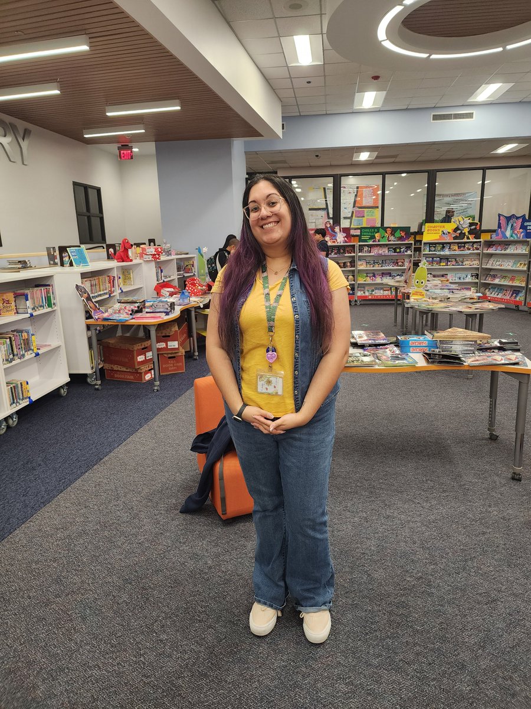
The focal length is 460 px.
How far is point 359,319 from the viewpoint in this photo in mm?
8977

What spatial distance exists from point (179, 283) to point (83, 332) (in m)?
3.24

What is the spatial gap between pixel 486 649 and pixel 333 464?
1.53m

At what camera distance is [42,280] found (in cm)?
462

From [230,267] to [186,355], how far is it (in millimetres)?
5017

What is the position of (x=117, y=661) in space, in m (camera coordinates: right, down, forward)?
(-0.55, 1.13, 1.71)

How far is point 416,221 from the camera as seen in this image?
1480 cm

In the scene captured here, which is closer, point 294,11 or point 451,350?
point 451,350

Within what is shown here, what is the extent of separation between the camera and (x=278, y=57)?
21.3 ft

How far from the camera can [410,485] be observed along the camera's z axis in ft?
9.46

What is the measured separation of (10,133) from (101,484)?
648cm

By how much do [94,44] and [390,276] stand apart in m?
8.62

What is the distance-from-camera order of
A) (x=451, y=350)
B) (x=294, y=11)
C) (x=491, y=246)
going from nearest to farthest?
(x=451, y=350) → (x=294, y=11) → (x=491, y=246)

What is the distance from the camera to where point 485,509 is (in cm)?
262

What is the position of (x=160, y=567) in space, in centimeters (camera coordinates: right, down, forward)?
(-50, 101, 221)

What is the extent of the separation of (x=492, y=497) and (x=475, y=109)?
9339 millimetres

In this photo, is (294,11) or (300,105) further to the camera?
(300,105)

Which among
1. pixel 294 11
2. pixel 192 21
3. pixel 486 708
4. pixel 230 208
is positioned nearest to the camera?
pixel 486 708

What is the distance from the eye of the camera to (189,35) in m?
4.16

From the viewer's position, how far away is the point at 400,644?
1744mm

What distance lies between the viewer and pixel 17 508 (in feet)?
9.15

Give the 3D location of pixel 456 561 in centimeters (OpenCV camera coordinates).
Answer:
(91, 98, 220)

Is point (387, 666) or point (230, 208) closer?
point (387, 666)
